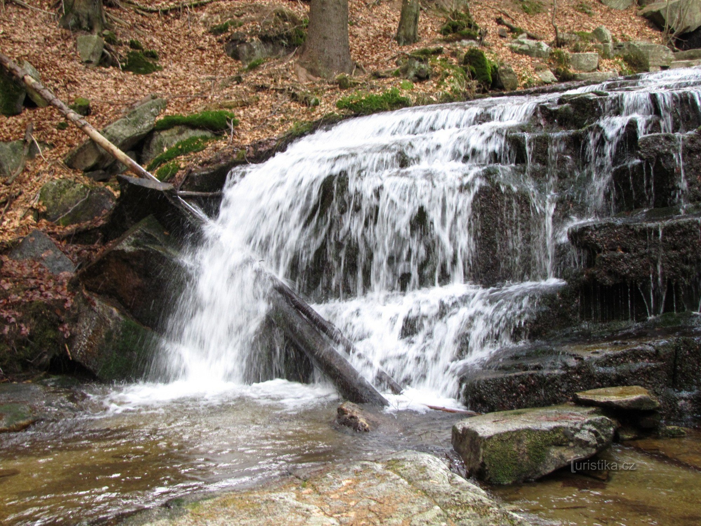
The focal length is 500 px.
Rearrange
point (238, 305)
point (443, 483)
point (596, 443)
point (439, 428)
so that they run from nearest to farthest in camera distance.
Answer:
point (443, 483), point (596, 443), point (439, 428), point (238, 305)

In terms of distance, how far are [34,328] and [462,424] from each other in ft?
19.2

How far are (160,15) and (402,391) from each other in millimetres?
17717

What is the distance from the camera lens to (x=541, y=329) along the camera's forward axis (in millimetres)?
5348

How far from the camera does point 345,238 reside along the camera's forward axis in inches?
289

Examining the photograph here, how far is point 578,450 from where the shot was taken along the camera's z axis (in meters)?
3.32

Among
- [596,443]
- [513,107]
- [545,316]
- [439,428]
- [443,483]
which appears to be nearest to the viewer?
[443,483]

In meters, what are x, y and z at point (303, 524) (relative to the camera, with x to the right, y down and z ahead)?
(-0.22, 1.18, 2.28)

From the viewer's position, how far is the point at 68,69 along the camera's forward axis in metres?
13.2

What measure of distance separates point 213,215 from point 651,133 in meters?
6.80

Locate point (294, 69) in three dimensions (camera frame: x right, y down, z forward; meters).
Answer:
(-1.50, -5.19, 13.50)

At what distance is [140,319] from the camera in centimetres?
680

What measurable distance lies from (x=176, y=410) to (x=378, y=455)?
100 inches

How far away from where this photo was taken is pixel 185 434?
4203mm

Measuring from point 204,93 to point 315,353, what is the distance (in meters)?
9.51

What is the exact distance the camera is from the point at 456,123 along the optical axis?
30.4 ft

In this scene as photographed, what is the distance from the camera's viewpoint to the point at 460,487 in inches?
104

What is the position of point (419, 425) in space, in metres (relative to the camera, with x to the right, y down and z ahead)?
(0.59, 1.39, 4.32)

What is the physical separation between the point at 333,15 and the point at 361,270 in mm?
9273

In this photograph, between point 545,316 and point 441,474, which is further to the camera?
point 545,316

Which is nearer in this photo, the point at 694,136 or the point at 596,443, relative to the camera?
the point at 596,443

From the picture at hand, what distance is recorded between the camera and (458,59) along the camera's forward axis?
13508 mm

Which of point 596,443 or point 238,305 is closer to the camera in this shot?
point 596,443
